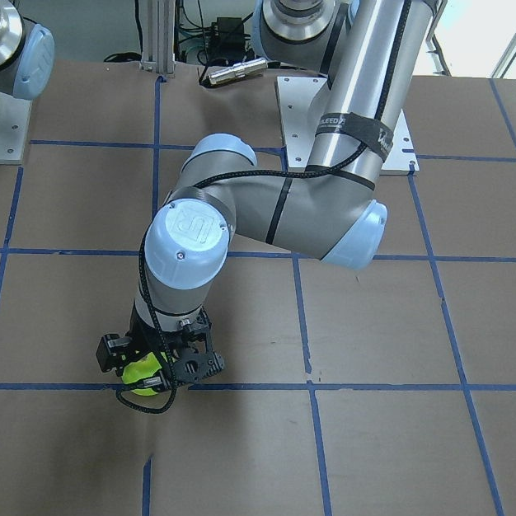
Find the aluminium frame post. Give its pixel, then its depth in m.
(157, 16), 1.092 m
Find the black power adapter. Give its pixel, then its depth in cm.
(230, 30), 224.9 cm
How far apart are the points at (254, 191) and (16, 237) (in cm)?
53.2
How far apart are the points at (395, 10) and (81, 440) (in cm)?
64.4
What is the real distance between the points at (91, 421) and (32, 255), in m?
0.308
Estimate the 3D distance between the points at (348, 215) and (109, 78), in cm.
77.2
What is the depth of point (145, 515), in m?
0.764
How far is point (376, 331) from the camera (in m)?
0.914
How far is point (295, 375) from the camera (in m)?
0.869
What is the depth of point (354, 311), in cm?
93.5
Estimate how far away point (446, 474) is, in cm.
80.6
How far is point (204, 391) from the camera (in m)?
0.852
